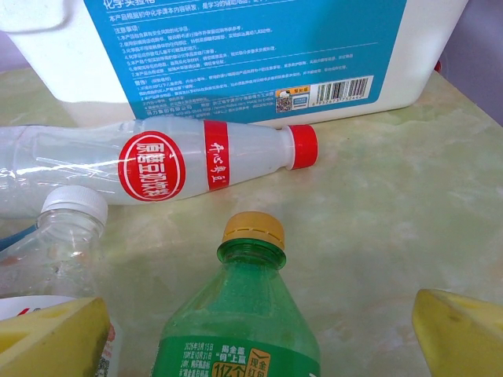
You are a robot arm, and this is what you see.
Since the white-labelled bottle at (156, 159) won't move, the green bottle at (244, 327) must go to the left in the image to meet it.
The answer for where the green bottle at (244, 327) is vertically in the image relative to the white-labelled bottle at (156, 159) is down.
